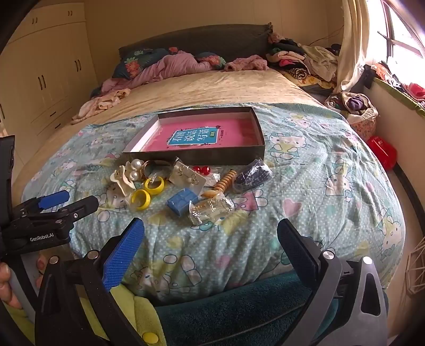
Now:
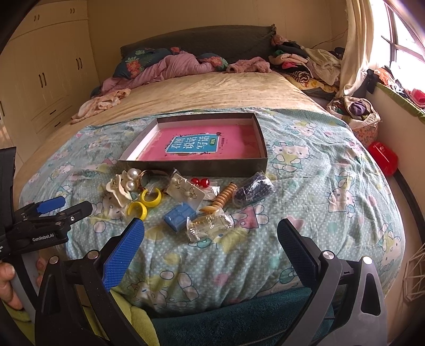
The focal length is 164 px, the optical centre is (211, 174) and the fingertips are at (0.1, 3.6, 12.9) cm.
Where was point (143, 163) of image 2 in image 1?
[146, 154]
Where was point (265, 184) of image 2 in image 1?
[263, 170]
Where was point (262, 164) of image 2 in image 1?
[260, 152]
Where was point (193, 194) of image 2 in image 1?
[195, 181]
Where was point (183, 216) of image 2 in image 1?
[186, 200]
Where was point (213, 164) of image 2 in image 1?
[213, 152]
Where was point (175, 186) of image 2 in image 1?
[177, 173]
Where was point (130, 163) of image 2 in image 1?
[134, 154]
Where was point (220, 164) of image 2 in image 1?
[220, 153]
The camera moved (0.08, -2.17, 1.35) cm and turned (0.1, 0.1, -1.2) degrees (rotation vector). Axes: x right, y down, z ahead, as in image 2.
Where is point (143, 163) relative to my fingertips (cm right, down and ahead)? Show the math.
In image 1: (146, 154)
Lens distortion: too large to triangulate
Estimated depth ≈ 30.2 cm
Right of the camera ≈ -13.3 cm
Down from the camera ≈ -2.3 cm
From the fingertips = (right, down, depth) − fingertips = (-13.3, -2.3, 30.2) − (0.1, 3.6, 12.9) = (-13.4, -5.9, 17.3) cm
Is that point where the fingertips would close? no
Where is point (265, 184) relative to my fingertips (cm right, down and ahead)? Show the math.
In image 1: (263, 170)
Lens distortion: small
With the camera's turn undone = (263, 170) rotated by (-0.1, -0.1, 1.2) degrees = (263, 171)
Disparity in y = 171 − 184 = -13 px
Pixels from centre = 171 − 174 = -3 px
Depth = (focal length × move down − pixels from centre × move ahead) ÷ disparity = (164 × (-2.17) − (-3) × 1.35) ÷ (-13) = (-355.88 − (-4.05)) ÷ (-13) = -351.83 ÷ (-13) = 27.1 cm
Right of the camera ≈ 9.3 cm
Down from the camera ≈ 1.7 cm
From the fingertips = (right, down, depth) − fingertips = (9.3, 1.7, 27.1) − (0.1, 3.6, 12.9) = (9.2, -1.9, 14.2) cm
Is that point where the fingertips would close? no
